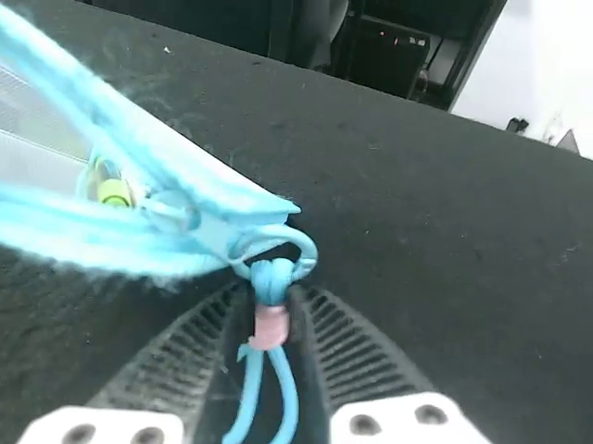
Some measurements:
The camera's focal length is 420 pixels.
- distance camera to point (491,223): 0.304 m
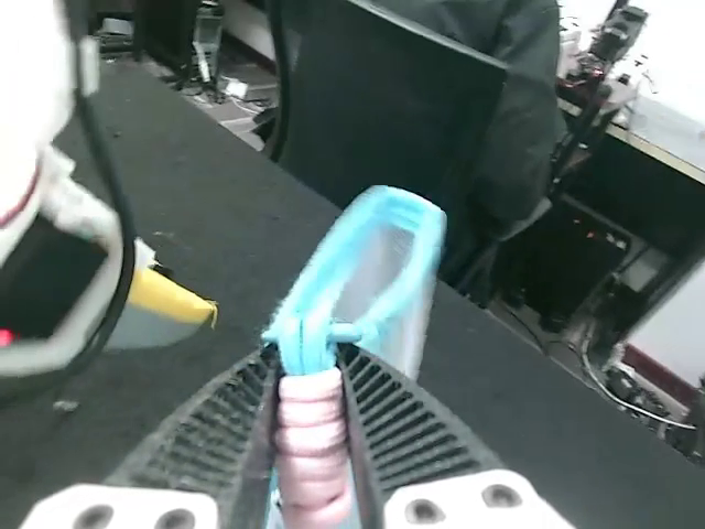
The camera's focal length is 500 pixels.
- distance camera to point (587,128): 1.129 m
